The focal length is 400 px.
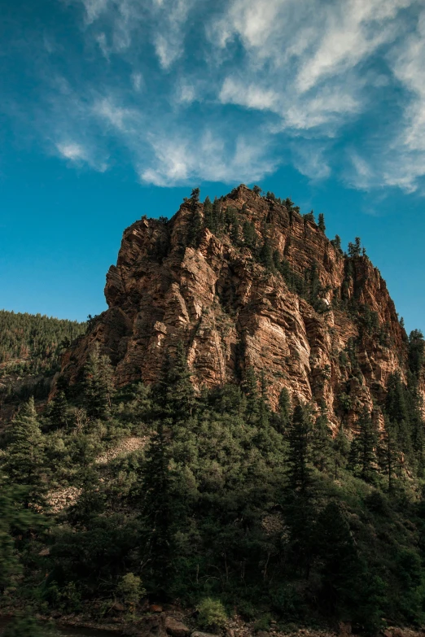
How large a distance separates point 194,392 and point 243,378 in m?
10.6

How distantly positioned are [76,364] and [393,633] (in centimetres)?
6174

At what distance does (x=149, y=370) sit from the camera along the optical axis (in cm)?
6159

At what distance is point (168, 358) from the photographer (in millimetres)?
60250

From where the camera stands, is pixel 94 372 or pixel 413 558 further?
pixel 94 372

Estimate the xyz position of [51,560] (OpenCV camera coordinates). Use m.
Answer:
(-12.07, 18.21, 29.75)

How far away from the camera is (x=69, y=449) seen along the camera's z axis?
4625cm

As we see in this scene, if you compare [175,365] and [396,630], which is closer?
[396,630]

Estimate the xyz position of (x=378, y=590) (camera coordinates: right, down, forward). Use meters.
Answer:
(11.80, 19.37, 28.23)

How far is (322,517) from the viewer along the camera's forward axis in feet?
105

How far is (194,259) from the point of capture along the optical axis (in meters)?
73.1

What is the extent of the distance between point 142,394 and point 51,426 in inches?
523

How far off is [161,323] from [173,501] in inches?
1399

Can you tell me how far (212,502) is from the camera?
39.0 metres

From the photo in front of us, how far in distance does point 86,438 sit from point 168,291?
1136 inches

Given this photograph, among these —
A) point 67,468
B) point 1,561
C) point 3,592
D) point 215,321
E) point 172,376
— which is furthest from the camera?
point 215,321

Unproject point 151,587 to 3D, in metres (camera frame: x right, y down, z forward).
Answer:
(-4.37, 19.44, 28.59)

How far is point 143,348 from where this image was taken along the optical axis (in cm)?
6531

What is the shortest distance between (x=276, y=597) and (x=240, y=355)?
40663 mm

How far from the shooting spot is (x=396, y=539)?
41094 mm

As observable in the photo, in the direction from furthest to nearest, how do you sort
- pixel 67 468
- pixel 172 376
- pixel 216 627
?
pixel 172 376, pixel 67 468, pixel 216 627

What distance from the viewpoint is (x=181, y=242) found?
3108 inches

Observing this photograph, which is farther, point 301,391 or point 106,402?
point 301,391
